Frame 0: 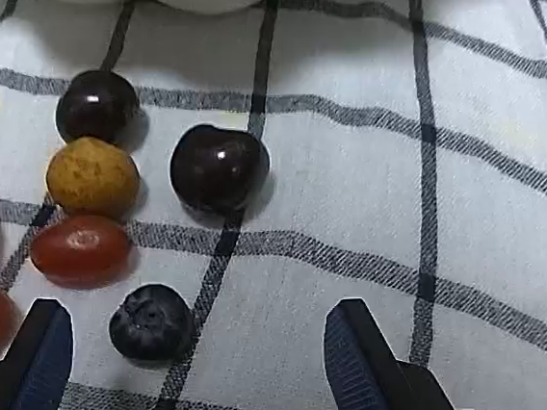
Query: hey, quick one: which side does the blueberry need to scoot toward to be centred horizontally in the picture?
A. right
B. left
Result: A.
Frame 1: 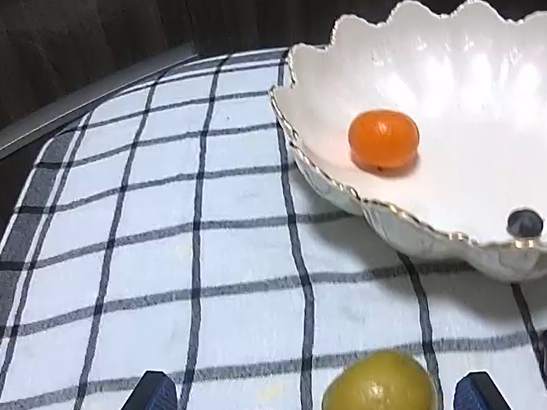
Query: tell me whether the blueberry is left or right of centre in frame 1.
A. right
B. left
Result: A.
